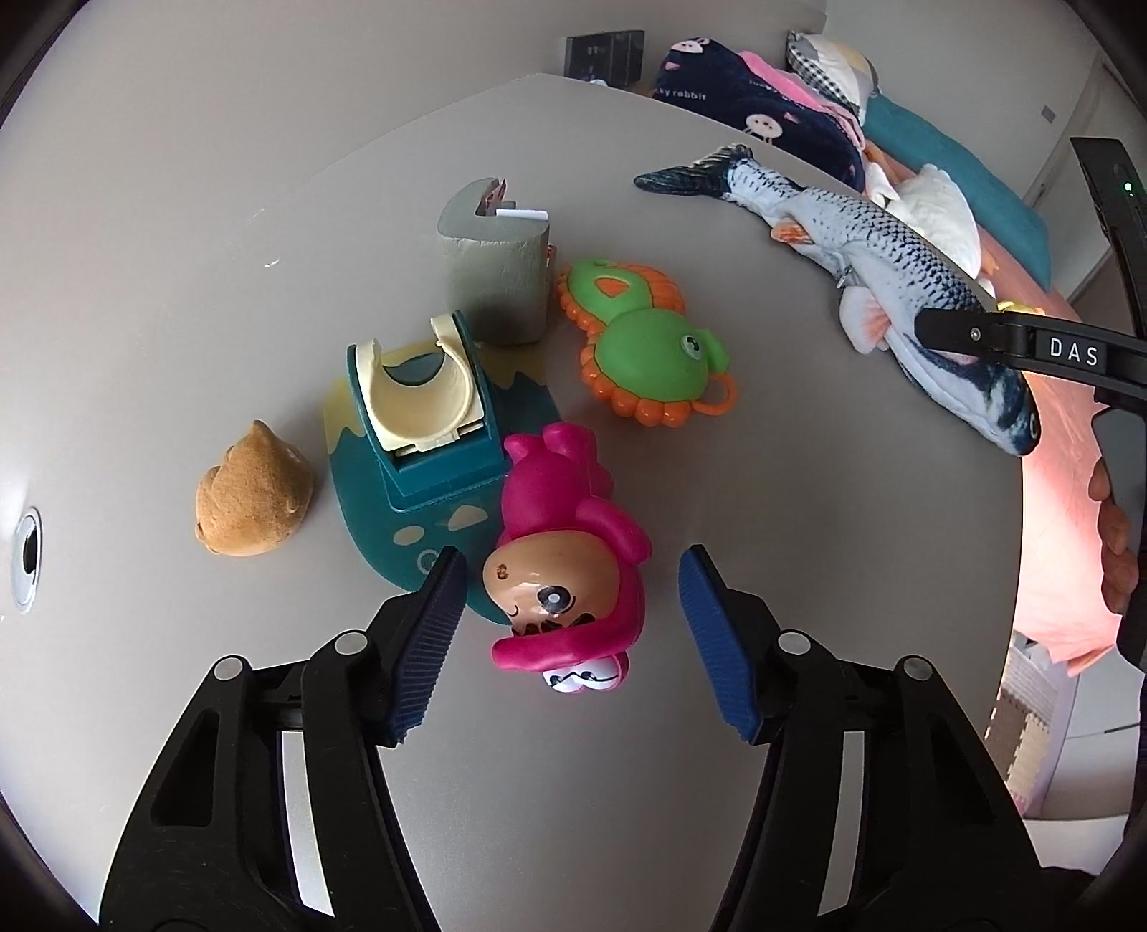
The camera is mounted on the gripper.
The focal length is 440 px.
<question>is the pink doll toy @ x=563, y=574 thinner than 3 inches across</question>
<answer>Yes</answer>
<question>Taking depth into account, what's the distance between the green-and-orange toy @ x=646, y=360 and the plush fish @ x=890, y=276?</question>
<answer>5.3 inches</answer>
